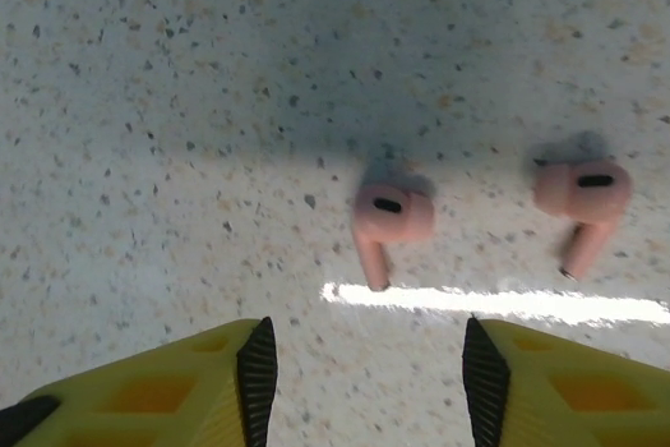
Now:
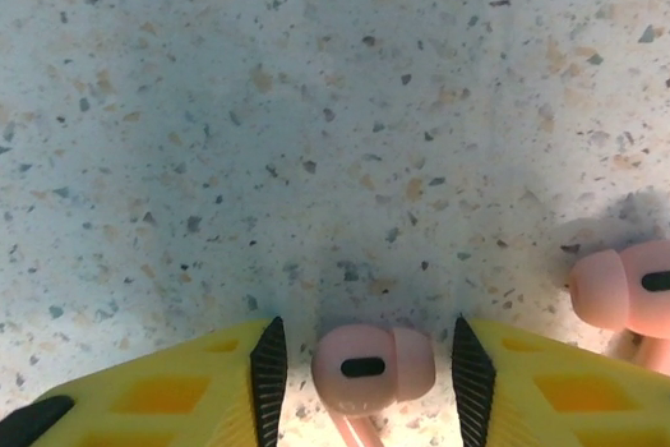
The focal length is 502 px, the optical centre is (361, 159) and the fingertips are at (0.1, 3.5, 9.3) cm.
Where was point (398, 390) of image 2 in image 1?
[407, 229]
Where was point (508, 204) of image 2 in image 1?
[503, 123]
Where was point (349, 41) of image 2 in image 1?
out of view
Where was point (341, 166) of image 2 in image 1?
[398, 78]
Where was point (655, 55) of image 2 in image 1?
[617, 38]
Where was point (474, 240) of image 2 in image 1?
[475, 144]
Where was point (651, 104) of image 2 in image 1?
[610, 71]
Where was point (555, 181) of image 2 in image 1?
[537, 113]
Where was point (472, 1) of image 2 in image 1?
out of view
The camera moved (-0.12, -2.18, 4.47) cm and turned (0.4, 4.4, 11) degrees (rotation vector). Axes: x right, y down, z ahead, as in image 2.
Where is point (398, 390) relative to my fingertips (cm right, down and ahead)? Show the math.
Same point in image 1: (407, 229)
Lens distortion: small
With the camera's turn undone = (407, 229) rotated by (-0.4, -4.4, -11) degrees = (381, 226)
Parallax in y = 226 − 390 = -164 px
Pixels from centre = 226 − 159 = 67 px
Depth = (focal length × move down − pixels from centre × move ahead) ÷ parallax = (502 × (-2.18) − 67 × 4.47) ÷ (-164) = (-1094.36 − 299.49) ÷ (-164) = -1393.85 ÷ (-164) = 8.5 cm
Right of the camera = (x − centre x) × depth ÷ focal length = (398 − 361) × 8.5 ÷ 502 = 0.6 cm
Down from the camera = (y − centre y) × depth ÷ focal length = (390 − 159) × 8.5 ÷ 502 = 3.9 cm
From the fingertips = (right, down, depth) − fingertips = (0.6, 3.9, 8.5) − (0.1, 3.5, 9.3) = (0.5, 0.4, -0.8) cm
Between the fingers? yes
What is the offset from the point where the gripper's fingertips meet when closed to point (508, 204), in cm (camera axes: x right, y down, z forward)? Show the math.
Same point in image 1: (503, 123)
Lens distortion: small
With the camera's turn undone = (503, 123) rotated by (-0.4, -4.4, -11) degrees = (453, 105)
Parallax in y = 105 − 204 = -99 px
Pixels from centre = 105 − 159 = -54 px
Depth = (focal length × move down − pixels from centre × move ahead) ÷ parallax = (502 × (-2.18) − (-54) × 4.47) ÷ (-99) = (-1094.36 − (-241.38)) ÷ (-99) = -852.98 ÷ (-99) = 8.6 cm
Right of the camera = (x − centre x) × depth ÷ focal length = (508 − 361) × 8.6 ÷ 502 = 2.5 cm
Down from the camera = (y − centre y) × depth ÷ focal length = (204 − 159) × 8.6 ÷ 502 = 0.8 cm
From the fingertips = (right, down, depth) − fingertips = (2.5, 0.8, 8.6) − (0.1, 3.5, 9.3) = (2.4, -2.7, -0.7) cm
Between the fingers? no
